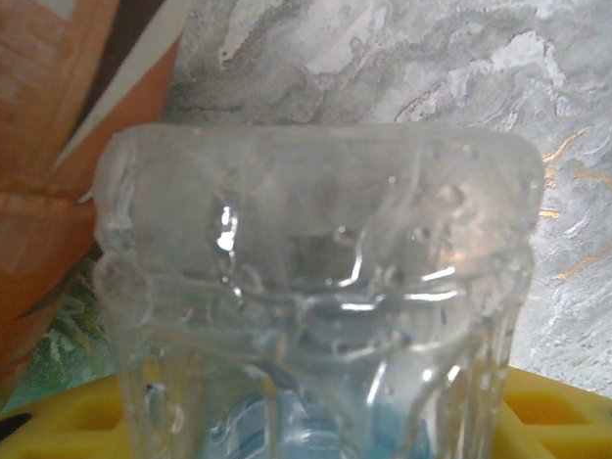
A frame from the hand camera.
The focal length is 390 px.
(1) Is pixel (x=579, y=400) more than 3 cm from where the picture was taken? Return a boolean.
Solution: True
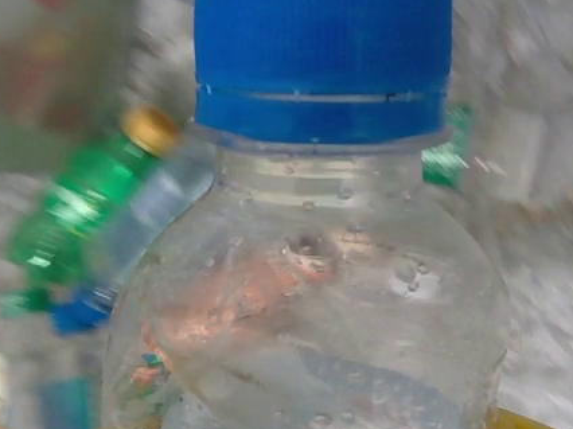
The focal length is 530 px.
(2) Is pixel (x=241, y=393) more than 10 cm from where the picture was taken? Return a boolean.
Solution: False
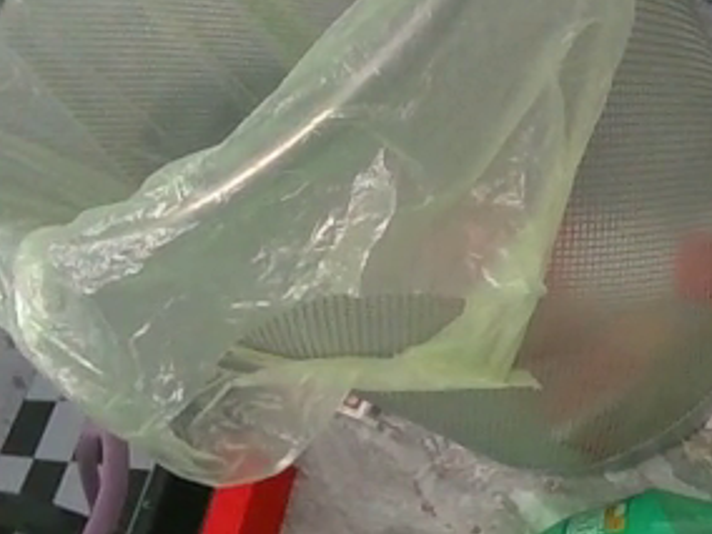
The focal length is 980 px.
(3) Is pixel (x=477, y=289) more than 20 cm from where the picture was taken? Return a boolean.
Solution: True
